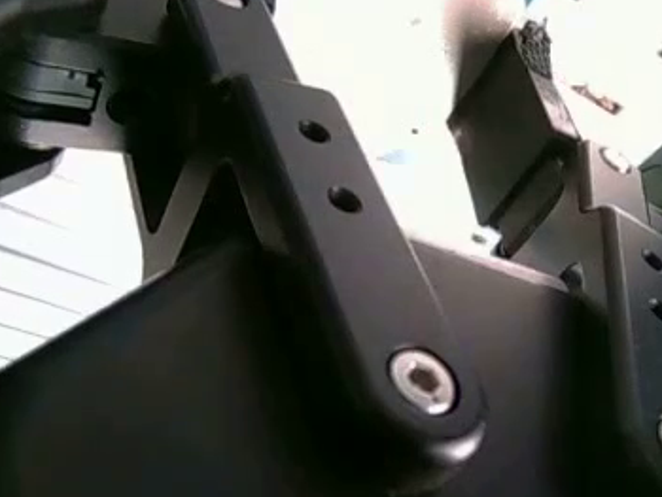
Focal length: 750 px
Input: What distance is there between the surface at [277, 482] and the cpu near [384, 2]? Measure in centimetres.
Output: 11.0
Input: Tell me how far it is between the surface at [101, 480] and the surface at [269, 138]. Measure in centimetres.
Output: 4.3
Input: What's the depth of the surface at [587, 171] in this frame? Measure in centimetres.
Output: 12.2
Input: What's the camera depth reading for the cpu near [384, 2]? Measure in centimetres.
Output: 15.0
Input: What's the z-distance of the surface at [347, 231] from the camera? Measure in centimetres.
Output: 8.1
Input: How far does the surface at [269, 138] lie from the point of view of this shot? Measure in centimetres.
Output: 8.8
